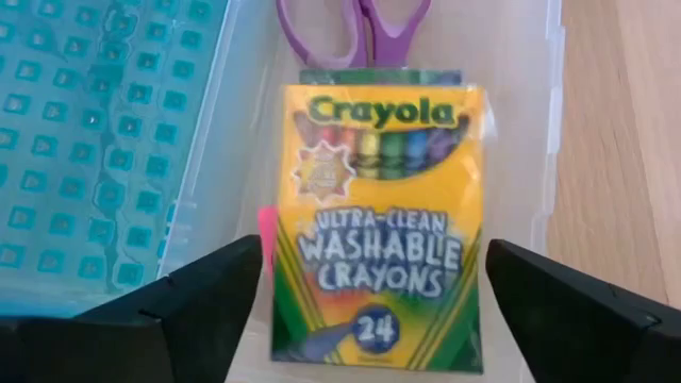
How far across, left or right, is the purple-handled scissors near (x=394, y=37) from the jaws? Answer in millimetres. 14 millimetres to the right to line up with the purple-handled scissors near (x=394, y=37).
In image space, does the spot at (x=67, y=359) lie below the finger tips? Yes.
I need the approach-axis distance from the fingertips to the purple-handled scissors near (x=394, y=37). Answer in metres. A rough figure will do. About 0.08 metres.
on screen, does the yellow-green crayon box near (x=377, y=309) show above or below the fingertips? The yellow-green crayon box near (x=377, y=309) appears below the fingertips in the 2D image.
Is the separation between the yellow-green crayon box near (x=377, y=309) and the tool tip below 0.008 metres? no
